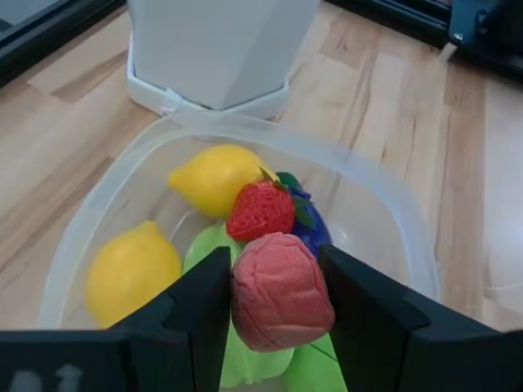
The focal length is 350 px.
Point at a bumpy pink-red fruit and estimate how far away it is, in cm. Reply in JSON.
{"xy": [283, 316], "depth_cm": 8.4}
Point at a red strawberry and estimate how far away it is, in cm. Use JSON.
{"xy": [262, 217], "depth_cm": 16.0}
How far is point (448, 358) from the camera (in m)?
0.047
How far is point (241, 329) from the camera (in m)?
0.089
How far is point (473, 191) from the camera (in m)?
0.283
